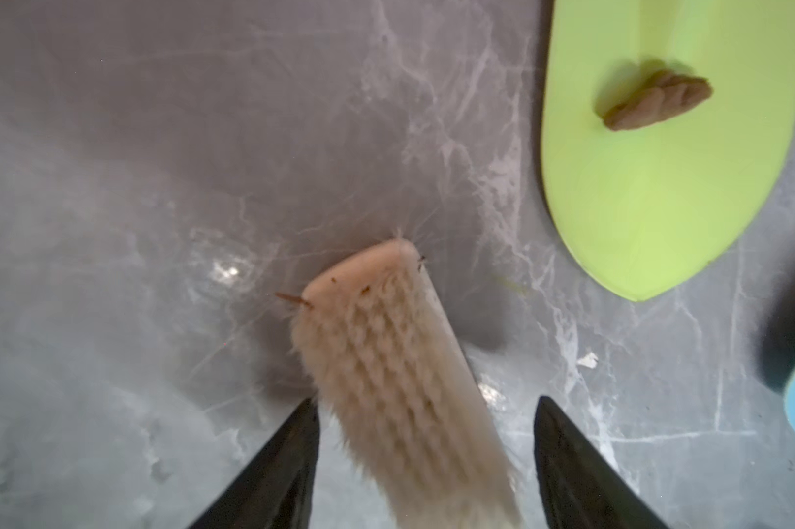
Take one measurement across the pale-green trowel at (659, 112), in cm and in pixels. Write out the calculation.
True size ≈ 7.4 cm
Edge pixels: (543, 99), (794, 127)
Size in pixels = √((794 - 543)² + (127 - 99)²) = 253 px
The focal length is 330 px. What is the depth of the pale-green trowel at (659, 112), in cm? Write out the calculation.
Depth = focal length · true size / size in pixels = 330 · 7.4 / 253 = 9.7 cm
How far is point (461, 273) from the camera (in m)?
0.101
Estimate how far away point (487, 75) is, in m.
0.090
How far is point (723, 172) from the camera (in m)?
0.099
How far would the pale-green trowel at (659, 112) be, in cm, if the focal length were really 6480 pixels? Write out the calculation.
Depth = focal length · true size / size in pixels = 6480 · 7.4 / 253 = 189.5 cm
